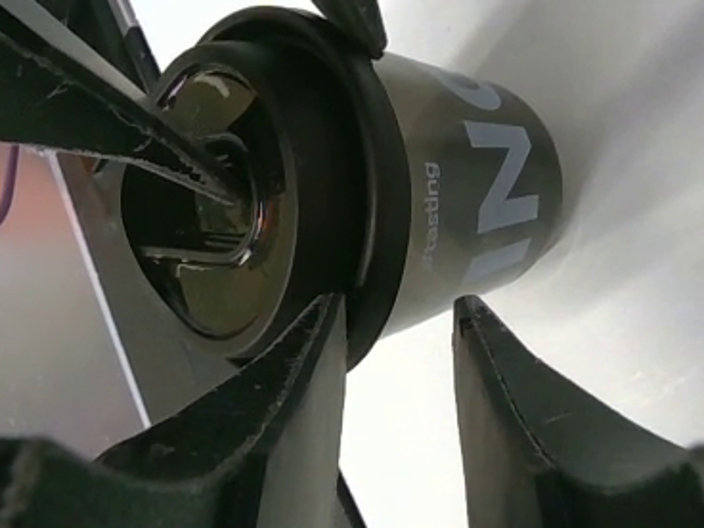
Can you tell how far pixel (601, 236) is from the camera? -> 21.3cm from the camera.
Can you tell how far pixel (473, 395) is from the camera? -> 10.7cm from the camera.
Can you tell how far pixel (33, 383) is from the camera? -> 53.6cm from the camera.
